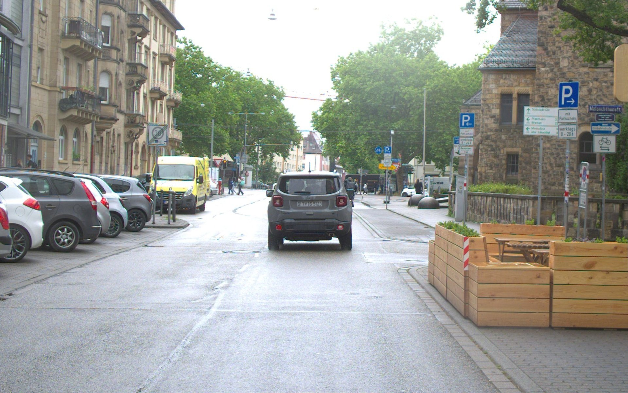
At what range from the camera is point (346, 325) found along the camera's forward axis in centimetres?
1190

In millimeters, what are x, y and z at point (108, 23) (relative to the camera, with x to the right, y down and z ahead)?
(-12737, -10493, 70211)

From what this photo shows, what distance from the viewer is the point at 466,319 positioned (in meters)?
12.4

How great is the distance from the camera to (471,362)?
9.62 metres

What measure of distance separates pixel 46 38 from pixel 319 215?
36.1 meters

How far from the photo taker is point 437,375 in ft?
29.0

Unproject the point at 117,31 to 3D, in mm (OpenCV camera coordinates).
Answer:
(-12664, -10414, 72937)

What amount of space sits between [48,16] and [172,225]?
26.3 m

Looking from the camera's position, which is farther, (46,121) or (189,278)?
(46,121)

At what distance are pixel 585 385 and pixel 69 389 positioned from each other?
3.86 meters

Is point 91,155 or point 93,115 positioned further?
point 91,155

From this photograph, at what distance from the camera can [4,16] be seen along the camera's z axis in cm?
4403

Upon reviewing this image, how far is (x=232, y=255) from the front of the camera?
72.3 ft

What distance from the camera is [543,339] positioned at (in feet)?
36.8

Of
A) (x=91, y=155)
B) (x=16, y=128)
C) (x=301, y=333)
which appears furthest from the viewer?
(x=91, y=155)

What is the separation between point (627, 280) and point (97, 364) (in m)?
5.44

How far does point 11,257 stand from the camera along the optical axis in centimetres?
1619

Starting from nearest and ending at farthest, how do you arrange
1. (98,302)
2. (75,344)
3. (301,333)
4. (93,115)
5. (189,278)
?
1. (75,344)
2. (301,333)
3. (98,302)
4. (189,278)
5. (93,115)

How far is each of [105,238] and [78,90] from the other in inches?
1601

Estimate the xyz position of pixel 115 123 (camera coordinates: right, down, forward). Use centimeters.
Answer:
(-1246, -433, 7103)

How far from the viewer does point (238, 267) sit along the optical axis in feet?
62.7

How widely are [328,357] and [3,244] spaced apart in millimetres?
7674

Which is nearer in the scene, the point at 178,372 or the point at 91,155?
the point at 178,372
